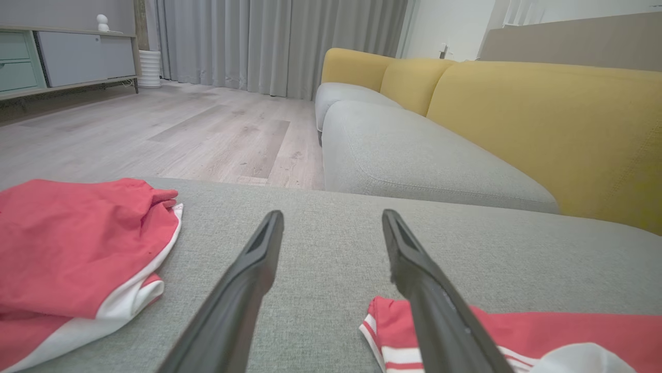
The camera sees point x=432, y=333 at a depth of 6.5 cm.
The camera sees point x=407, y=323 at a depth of 17.1 cm.
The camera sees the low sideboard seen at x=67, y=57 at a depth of 152.6 cm.
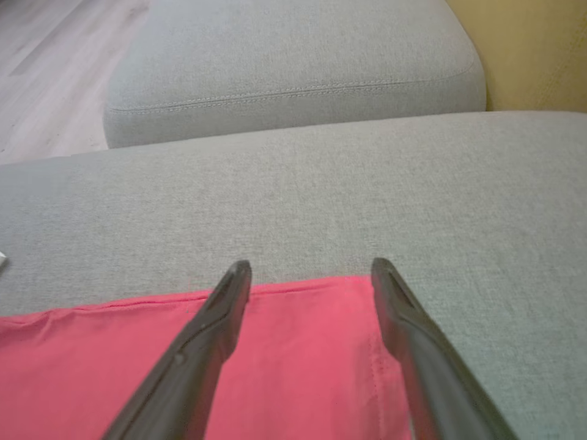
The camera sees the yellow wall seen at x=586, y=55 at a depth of 31.5 cm.
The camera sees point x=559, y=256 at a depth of 17.7 cm.
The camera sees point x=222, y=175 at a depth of 25.6 cm.
